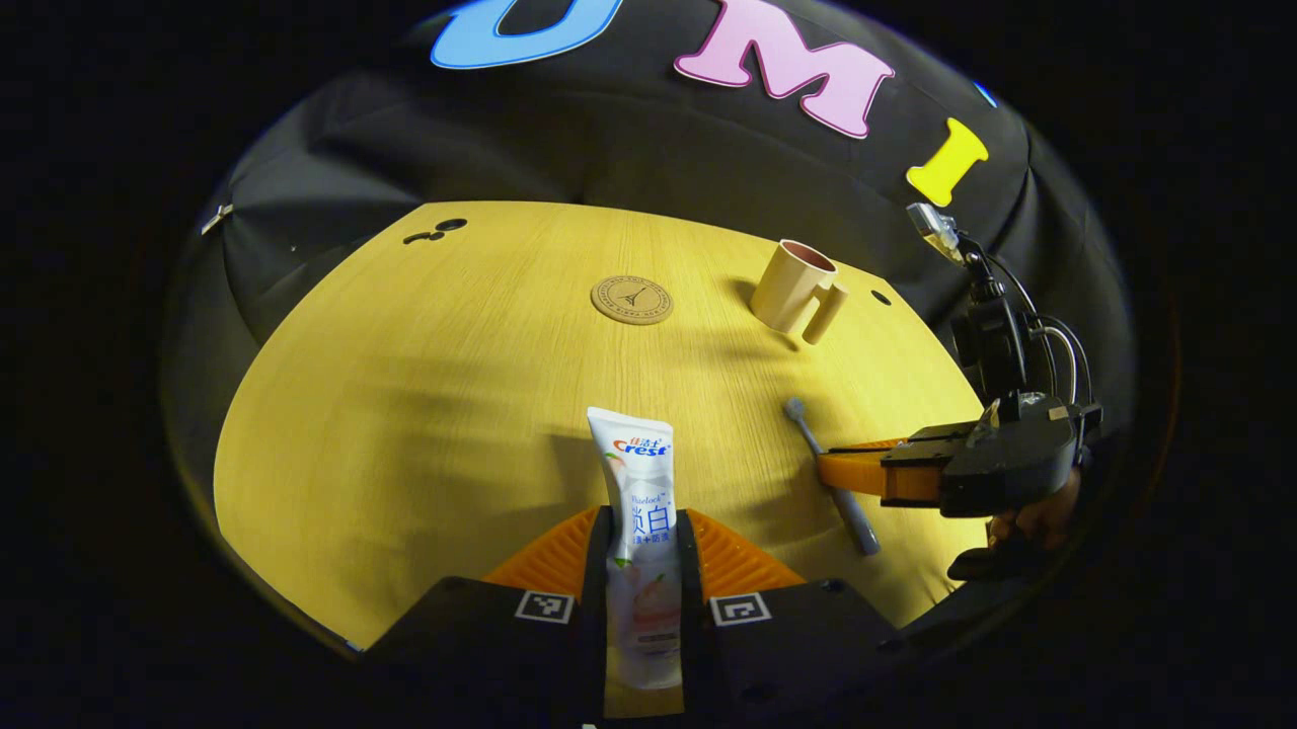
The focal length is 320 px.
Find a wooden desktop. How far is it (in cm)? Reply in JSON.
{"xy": [404, 406], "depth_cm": 19.8}
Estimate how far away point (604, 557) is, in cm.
9.8
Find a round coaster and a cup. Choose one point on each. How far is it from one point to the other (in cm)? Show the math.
Round coaster: at (630, 300), depth ≈ 33.2 cm
Cup: at (793, 289), depth ≈ 31.6 cm
Difference across the image ≈ 17.7 cm
Depth difference = 33.2 - 31.6 = 1.6 cm
Total distance = sqrt(difference across the image^2 + depth difference^2) = sqrt(17.7^2 + 1.6^2) = 17.8 cm
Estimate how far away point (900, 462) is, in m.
0.142
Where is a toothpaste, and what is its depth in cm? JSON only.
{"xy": [641, 506], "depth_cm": 12.5}
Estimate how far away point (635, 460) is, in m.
0.140
